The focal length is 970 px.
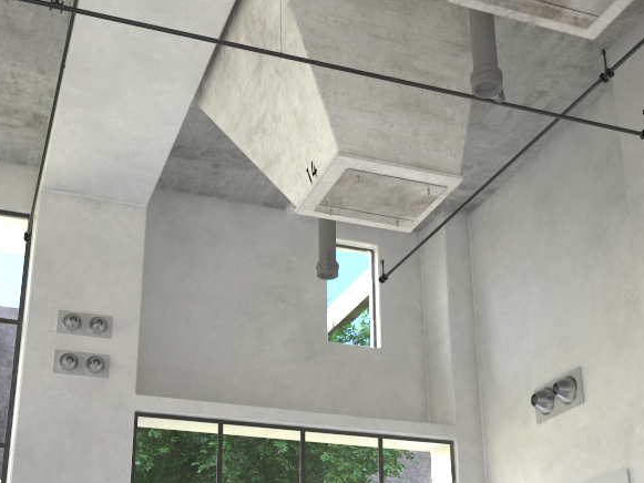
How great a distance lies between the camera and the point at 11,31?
11310 millimetres

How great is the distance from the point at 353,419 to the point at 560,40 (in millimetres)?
5518

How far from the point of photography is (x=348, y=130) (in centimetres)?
856

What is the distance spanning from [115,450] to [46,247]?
281cm

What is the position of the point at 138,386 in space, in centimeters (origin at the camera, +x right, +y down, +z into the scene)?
(-250, 197, 1312)

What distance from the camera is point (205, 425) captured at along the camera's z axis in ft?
91.1

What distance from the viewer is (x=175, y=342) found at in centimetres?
1358

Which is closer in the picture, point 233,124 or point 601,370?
point 233,124

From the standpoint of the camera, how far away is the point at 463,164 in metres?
14.0

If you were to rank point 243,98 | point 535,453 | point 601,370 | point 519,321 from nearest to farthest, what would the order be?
point 243,98, point 601,370, point 535,453, point 519,321

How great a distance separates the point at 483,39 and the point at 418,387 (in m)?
8.21

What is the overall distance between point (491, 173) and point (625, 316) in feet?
12.0

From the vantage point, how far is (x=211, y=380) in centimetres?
1352

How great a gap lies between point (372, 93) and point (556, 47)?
12.2 ft

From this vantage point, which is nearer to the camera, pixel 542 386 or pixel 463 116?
pixel 463 116

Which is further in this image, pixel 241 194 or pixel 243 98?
pixel 241 194

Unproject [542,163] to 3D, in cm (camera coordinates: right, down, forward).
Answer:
(302, -105, 1354)

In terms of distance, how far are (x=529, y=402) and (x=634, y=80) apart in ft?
14.2

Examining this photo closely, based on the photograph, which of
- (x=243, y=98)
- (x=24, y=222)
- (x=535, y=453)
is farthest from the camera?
(x=24, y=222)

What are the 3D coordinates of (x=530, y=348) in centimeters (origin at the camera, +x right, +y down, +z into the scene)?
(280, 144, 1302)

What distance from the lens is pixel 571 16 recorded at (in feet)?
23.0

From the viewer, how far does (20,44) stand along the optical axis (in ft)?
37.8

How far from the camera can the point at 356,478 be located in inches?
1326
